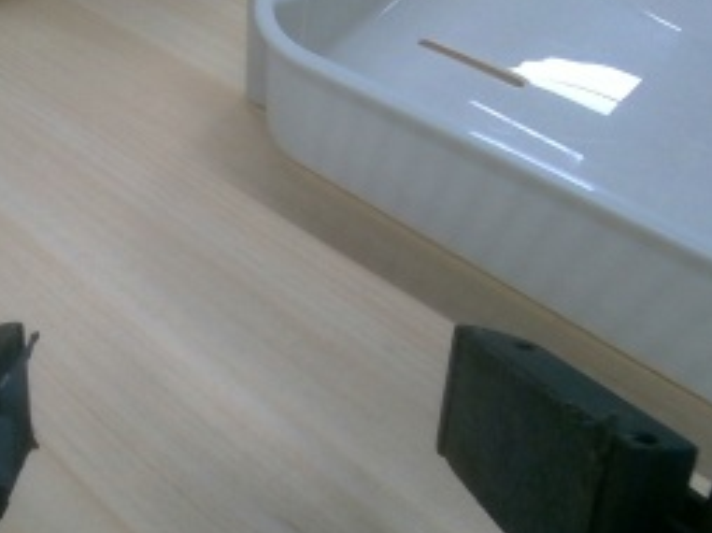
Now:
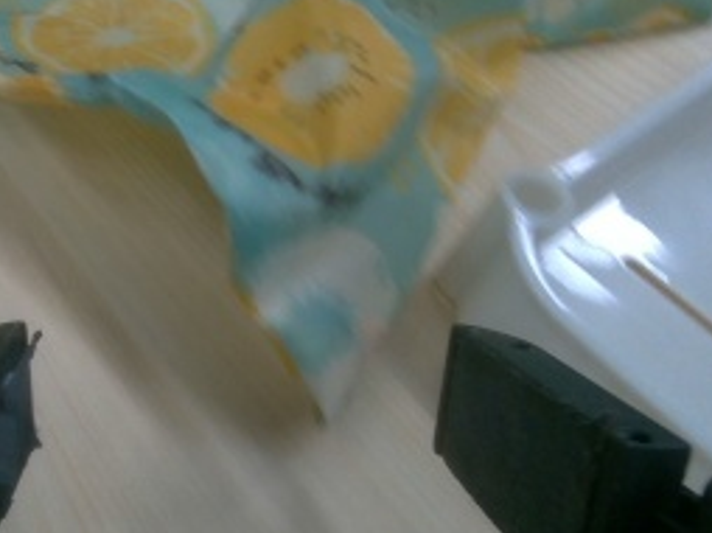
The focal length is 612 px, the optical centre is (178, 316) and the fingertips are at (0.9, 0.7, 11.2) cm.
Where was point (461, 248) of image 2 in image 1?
[249, 57]
